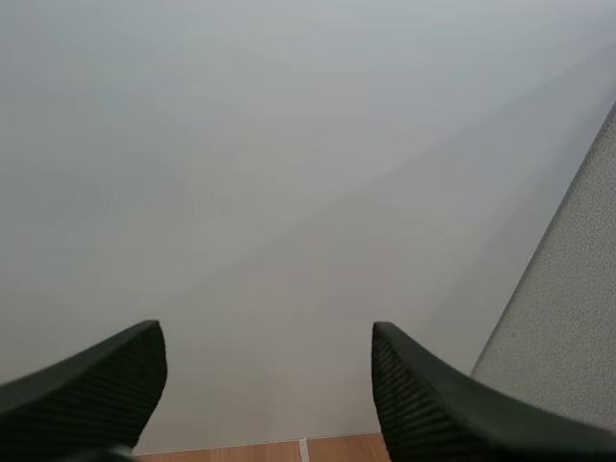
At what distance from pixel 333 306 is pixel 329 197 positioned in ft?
0.496

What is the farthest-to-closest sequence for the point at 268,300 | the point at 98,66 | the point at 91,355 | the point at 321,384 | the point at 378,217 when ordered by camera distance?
the point at 321,384
the point at 268,300
the point at 378,217
the point at 98,66
the point at 91,355

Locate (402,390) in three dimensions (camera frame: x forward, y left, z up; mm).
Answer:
(85, -21, -36)

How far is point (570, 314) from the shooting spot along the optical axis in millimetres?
437

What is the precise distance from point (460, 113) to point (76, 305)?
0.430m

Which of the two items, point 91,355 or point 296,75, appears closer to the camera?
point 91,355

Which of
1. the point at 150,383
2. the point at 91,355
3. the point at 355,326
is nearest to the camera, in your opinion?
the point at 91,355

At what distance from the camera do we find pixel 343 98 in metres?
0.321

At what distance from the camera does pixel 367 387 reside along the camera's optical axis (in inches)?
22.13

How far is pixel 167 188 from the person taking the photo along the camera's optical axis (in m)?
0.336

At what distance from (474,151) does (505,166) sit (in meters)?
0.046

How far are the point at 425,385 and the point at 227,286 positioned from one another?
356 mm

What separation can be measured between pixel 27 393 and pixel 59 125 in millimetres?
292

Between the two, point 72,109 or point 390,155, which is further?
point 390,155

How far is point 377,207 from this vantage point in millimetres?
390

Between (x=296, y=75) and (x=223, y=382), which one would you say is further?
(x=223, y=382)

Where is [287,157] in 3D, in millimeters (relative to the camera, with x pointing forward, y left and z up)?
(341, 21, 71)

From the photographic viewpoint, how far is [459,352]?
1.852 feet

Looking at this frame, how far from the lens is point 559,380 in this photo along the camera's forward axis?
452 mm

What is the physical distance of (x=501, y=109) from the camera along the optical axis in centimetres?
35.5

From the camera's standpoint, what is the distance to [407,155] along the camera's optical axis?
14.27 inches

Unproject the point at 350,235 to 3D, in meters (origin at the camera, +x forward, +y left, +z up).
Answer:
(0.403, -0.043, -0.001)

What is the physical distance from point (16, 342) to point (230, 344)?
22.7 centimetres
